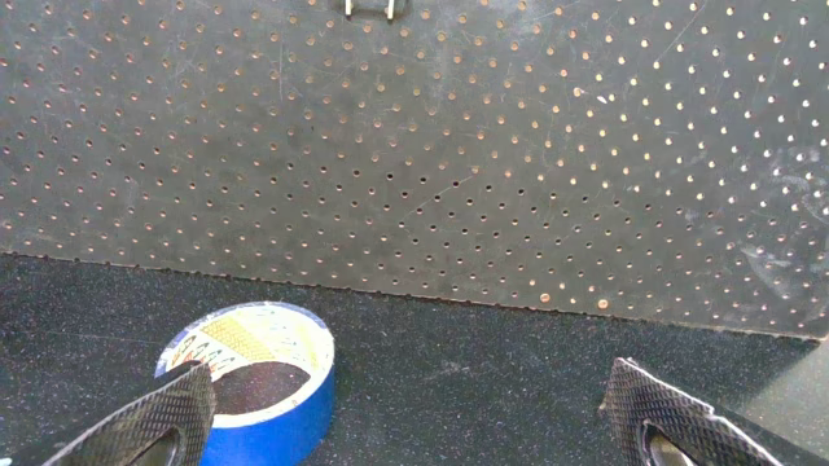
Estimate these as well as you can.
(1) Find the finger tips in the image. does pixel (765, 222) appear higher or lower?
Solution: higher
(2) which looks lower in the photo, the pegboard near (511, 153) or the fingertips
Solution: the fingertips
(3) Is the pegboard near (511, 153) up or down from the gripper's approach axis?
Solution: down
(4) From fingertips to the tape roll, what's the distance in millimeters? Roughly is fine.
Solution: 200
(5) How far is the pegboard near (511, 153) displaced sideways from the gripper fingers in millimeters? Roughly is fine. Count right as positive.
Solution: 71
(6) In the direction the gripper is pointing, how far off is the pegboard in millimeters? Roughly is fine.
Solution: 248
